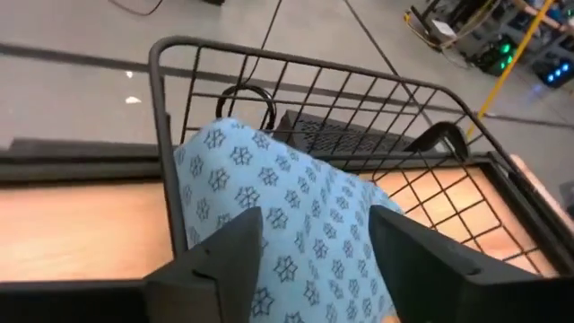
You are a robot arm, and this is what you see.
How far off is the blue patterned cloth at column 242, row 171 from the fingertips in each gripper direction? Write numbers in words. Three centimetres left, zero centimetres up and three centimetres forward.
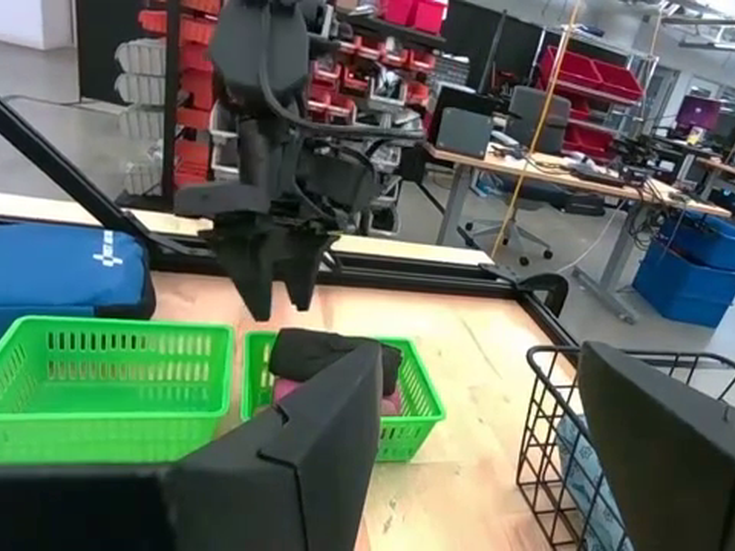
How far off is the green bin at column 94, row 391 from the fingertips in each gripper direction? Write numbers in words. Twenty-eight centimetres left, seventeen centimetres down and twenty-four centimetres forward.
